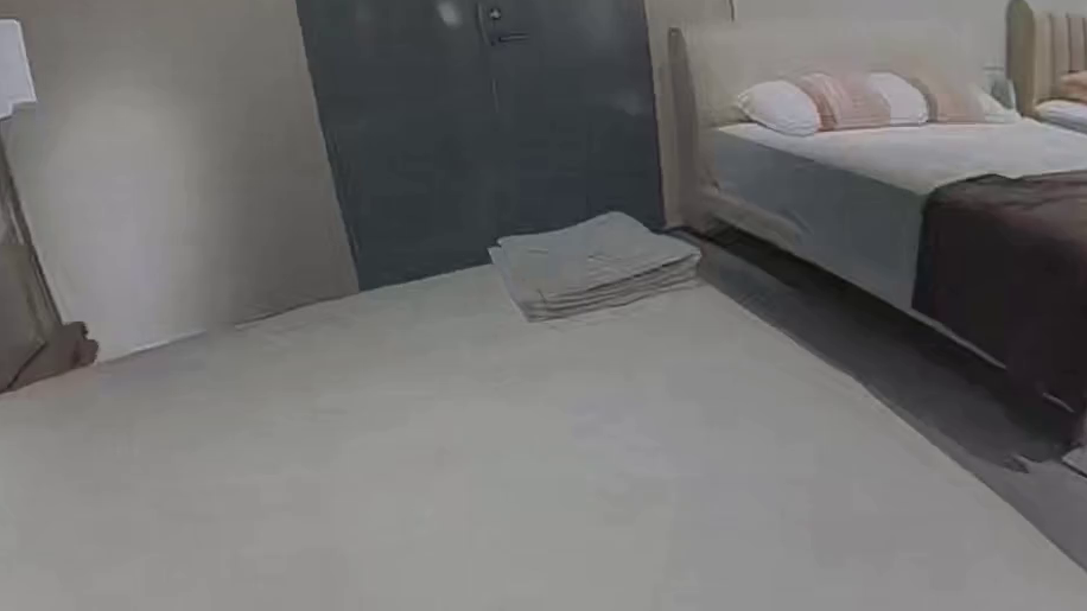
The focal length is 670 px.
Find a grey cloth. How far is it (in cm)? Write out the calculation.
Location: (609, 261)
Edges: (506, 283), (687, 241)
Span in pixels = √((687 − 506)² + (283 − 241)²) = 186 px
Real span ≈ 32.2 cm
Depth = focal length × real span / span in pixels = 670 × 32.2 / 186 = 116.0 cm
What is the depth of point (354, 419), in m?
0.859
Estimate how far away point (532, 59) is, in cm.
259.1
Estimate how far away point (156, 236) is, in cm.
252.8
